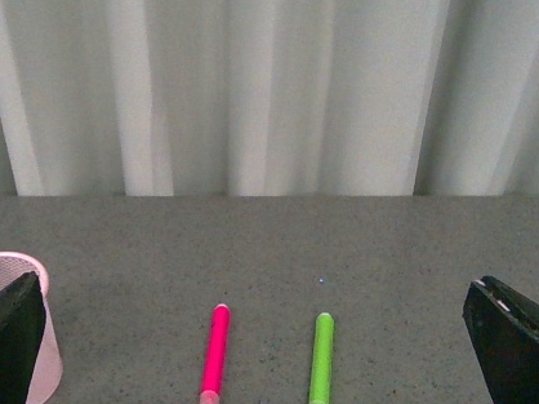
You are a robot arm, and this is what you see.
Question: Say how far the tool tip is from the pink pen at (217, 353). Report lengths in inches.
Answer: 13.9

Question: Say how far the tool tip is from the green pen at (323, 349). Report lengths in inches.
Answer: 14.4

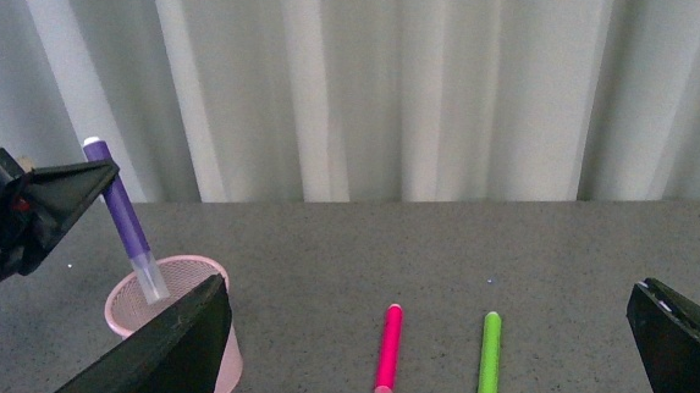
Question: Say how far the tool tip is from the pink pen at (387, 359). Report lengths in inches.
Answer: 13.7

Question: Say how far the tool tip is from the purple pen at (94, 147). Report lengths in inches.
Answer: 12.1

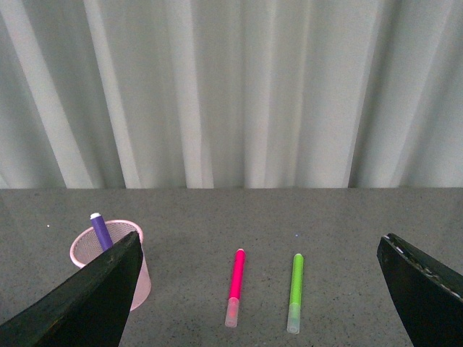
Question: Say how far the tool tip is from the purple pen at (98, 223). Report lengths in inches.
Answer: 11.2

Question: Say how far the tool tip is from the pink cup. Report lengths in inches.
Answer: 14.0

